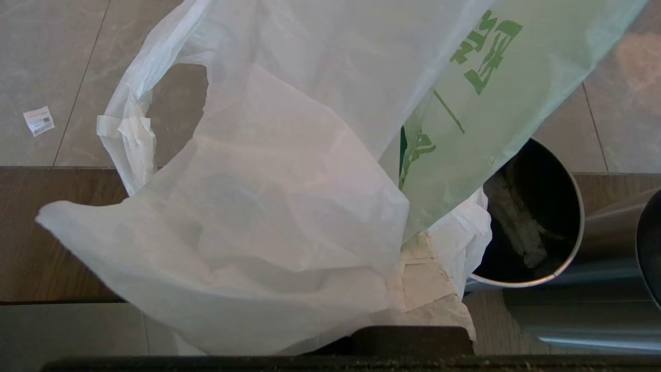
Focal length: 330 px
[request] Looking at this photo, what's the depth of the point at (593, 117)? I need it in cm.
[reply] 75.5
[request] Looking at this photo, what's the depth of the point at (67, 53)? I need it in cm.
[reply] 84.6
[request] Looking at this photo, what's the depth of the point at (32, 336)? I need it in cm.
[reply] 38.3
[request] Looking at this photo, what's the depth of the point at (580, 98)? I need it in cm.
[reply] 76.4
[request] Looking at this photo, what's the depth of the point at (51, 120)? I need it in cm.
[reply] 77.5
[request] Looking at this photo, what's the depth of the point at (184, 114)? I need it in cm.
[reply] 77.1
